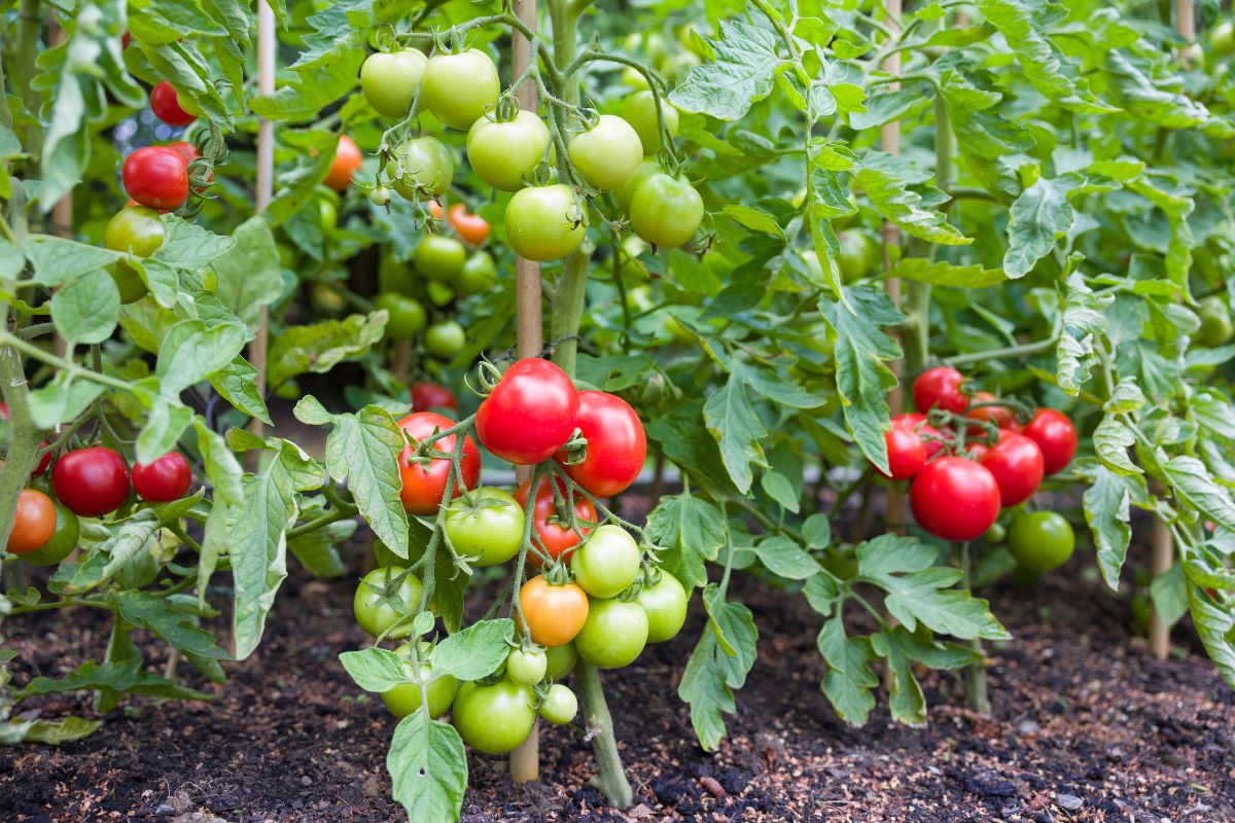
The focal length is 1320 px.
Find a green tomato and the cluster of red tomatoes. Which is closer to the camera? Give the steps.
Green tomato: pixel (494, 716), depth ≈ 81.7 cm
Cluster of red tomatoes: pixel (974, 463), depth ≈ 103.0 cm
Depths: 81.7 < 103.0
Closer to the camera: green tomato
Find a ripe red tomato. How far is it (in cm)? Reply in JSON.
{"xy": [529, 413], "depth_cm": 79.5}
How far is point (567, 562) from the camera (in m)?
0.857
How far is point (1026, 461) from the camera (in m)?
1.042
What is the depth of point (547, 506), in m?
0.872
